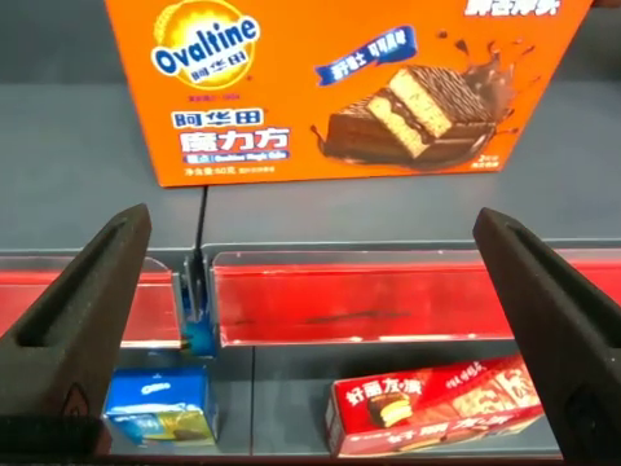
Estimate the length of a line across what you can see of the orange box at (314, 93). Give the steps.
Physical span: about 17.9 cm
Edge pixels: (132, 93), (541, 93)
Span in pixels = 541 - 132 = 409 px
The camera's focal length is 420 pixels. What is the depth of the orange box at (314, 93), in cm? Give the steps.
Distance = focal length * physical span / span in pixels = 420 * 17.9 / 409 = 18.4 cm
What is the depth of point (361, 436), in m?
0.425
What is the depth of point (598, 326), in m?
0.083
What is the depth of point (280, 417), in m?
0.531
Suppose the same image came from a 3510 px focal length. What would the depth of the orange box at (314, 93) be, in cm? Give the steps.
Distance = focal length * physical span / span in pixels = 3510 * 17.9 / 409 = 153.6 cm
